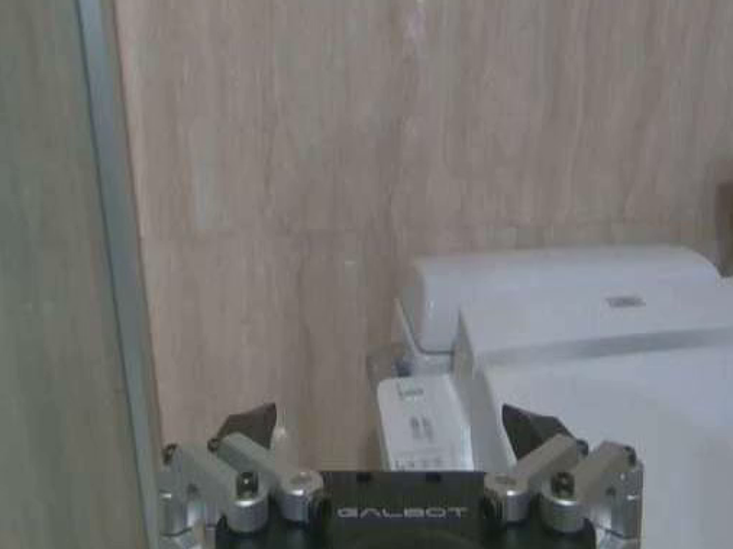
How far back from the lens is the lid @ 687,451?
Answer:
Close to 41.3 cm.
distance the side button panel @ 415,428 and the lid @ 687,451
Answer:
~25.0 cm
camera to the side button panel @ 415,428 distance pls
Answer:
Approximately 49.9 cm.
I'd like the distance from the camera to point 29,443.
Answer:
Point 29,443 sits about 72.3 cm away.
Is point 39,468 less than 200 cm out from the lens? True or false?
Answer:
True.
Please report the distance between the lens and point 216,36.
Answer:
Around 63.7 cm.
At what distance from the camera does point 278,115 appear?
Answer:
Its depth is about 67.0 cm.
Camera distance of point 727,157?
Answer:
The depth is 79.5 cm.
